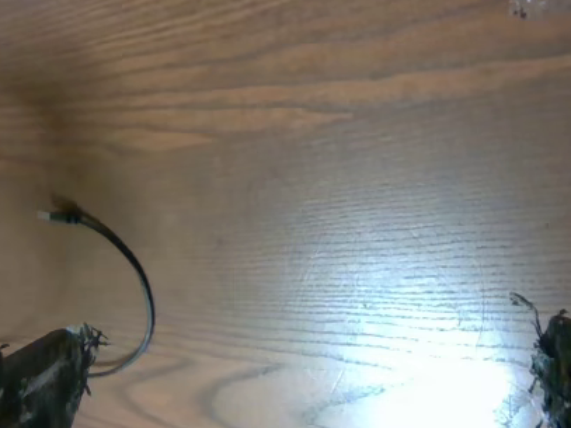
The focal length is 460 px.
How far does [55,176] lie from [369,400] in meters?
0.324

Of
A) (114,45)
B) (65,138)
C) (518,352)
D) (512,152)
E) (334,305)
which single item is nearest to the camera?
(512,152)

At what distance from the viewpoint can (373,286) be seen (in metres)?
0.310

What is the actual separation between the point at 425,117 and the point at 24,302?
16.66 inches

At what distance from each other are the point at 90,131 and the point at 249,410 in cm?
26.6

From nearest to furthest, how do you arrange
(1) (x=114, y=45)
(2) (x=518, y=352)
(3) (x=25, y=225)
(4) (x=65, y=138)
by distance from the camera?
(2) (x=518, y=352), (1) (x=114, y=45), (4) (x=65, y=138), (3) (x=25, y=225)

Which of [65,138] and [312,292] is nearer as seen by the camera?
[312,292]

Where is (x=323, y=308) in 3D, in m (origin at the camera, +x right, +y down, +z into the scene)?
(0.027, 0.067, 0.329)

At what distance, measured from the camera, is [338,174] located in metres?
0.301

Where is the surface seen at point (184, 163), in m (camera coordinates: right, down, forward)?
(-0.077, -0.039, 0.349)

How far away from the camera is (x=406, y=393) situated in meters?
0.318

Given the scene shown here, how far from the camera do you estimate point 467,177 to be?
26.9 centimetres

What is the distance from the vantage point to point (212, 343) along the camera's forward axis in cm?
37.8

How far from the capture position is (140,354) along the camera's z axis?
41.5 centimetres

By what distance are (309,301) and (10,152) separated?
31.1cm

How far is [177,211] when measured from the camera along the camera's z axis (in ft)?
1.187

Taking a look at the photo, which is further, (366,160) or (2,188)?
(2,188)

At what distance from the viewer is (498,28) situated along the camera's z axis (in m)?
0.245

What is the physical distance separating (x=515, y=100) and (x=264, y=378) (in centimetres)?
26.8

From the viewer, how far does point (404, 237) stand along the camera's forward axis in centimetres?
29.3

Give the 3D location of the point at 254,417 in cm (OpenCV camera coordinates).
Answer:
(-2.5, 16.7, 37.8)

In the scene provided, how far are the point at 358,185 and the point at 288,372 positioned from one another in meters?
0.158

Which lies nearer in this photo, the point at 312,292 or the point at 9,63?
the point at 312,292
